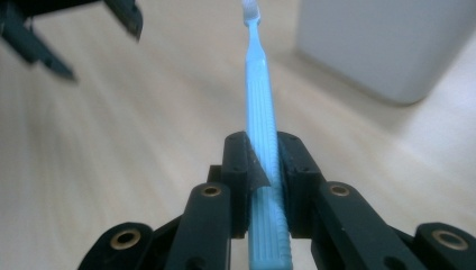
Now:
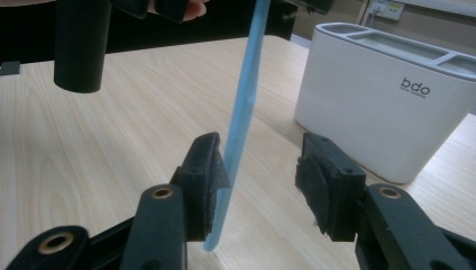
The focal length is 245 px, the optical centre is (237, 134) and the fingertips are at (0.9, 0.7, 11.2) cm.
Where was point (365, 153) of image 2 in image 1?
[368, 76]
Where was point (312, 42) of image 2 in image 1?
out of view
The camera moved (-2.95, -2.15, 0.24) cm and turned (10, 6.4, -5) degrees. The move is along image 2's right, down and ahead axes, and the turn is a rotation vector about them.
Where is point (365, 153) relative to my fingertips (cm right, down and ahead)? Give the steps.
Match in image 1: (368, 76)
Lens distortion: small
With the camera's turn undone = (368, 76) rotated by (-10, -6.4, 5) degrees = (335, 131)
Disparity in x = 335 − 365 = -30 px
Pixels from centre = 335 − 237 = 98 px
Depth = (focal length × move right − pixels from centre × move ahead) / disparity = (245 × (-2.95) − 98 × 0.24) / (-30) = (-722.75 − 23.52) / (-30) = -746.27 / (-30) = 24.9 cm
Right of the camera = (x − centre x) × depth / focal length = (365 − 237) × 24.9 / 245 = 13.0 cm
Down from the camera = (y − centre y) × depth / focal length = (153 − 134) × 24.9 / 245 = 1.9 cm
Offset = (right, down, depth) − fingertips = (13.0, 1.9, 24.9) − (0.9, 0.7, 11.2) = (12.1, 1.2, 13.7) cm
Is that point where the fingertips would close? no
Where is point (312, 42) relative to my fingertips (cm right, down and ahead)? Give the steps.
Match in image 1: out of view, so can't triangulate
Estimated depth ≈ 24.8 cm
Right of the camera = (x − centre x) × depth / focal length = (312 − 237) × 24.8 / 245 = 7.6 cm
Down from the camera = (y − centre y) × depth / focal length = (42 − 134) × 24.8 / 245 = -9.3 cm
Offset = (right, down, depth) − fingertips = (7.6, -9.3, 24.8) − (0.9, 0.7, 11.2) = (6.7, -10.0, 13.6) cm
Is that point where the fingertips would close? no
